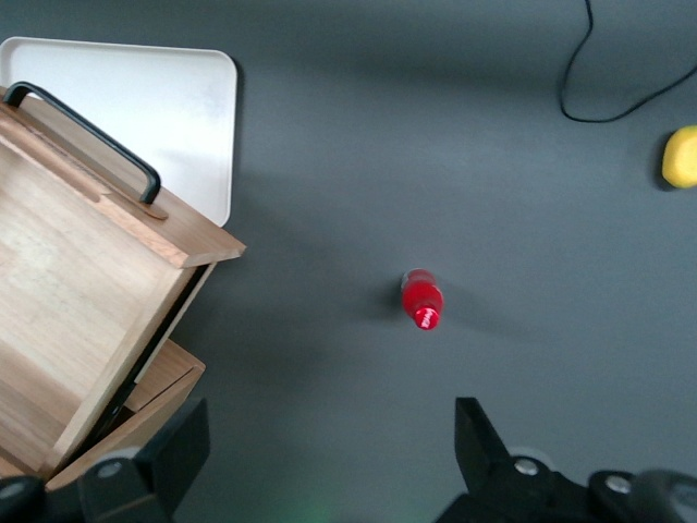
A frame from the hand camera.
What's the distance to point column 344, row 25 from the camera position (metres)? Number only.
0.599
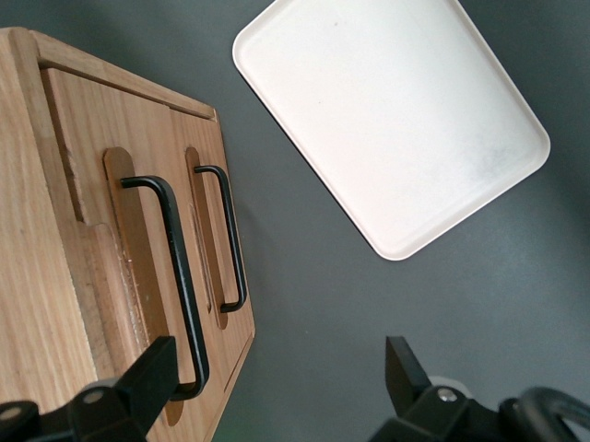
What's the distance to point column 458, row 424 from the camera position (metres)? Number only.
0.085
